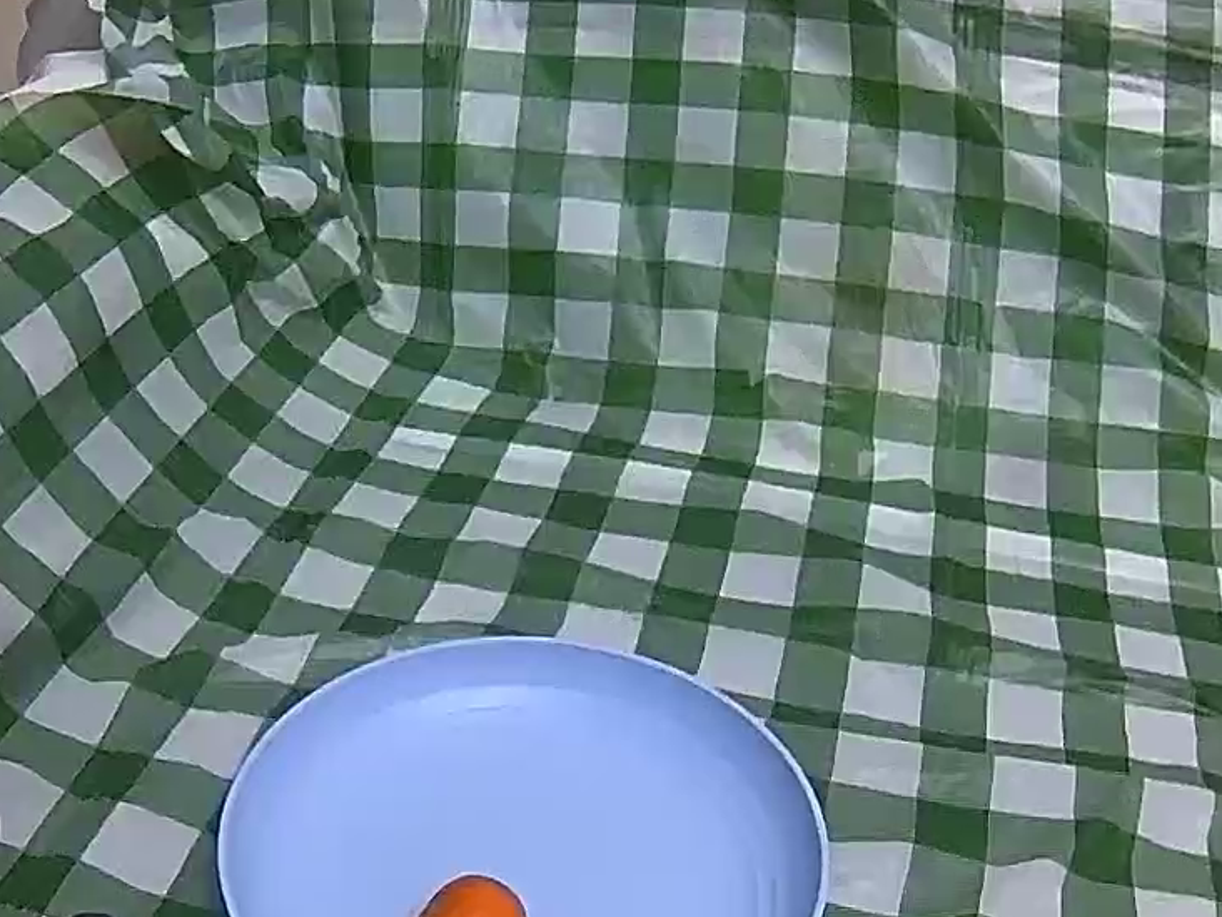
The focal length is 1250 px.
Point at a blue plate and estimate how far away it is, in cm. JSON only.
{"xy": [555, 740], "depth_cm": 46.9}
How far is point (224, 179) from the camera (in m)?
0.608
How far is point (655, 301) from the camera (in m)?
0.674
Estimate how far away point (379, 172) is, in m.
0.695
